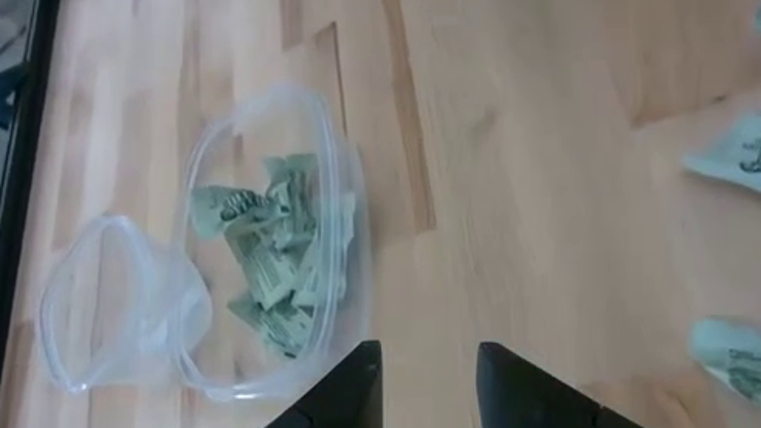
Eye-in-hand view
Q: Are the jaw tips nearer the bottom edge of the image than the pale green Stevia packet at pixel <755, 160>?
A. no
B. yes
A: B
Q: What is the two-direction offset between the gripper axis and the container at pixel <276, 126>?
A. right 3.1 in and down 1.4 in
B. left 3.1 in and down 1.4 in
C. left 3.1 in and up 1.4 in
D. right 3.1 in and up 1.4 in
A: C
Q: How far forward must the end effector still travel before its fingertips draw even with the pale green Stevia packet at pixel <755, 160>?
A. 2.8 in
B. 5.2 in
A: A
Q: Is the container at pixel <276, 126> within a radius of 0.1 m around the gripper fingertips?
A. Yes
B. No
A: B
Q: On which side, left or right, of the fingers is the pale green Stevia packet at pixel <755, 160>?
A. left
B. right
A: B
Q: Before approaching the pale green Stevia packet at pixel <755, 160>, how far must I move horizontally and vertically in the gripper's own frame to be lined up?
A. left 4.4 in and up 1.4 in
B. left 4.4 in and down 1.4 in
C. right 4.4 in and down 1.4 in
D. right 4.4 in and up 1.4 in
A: D
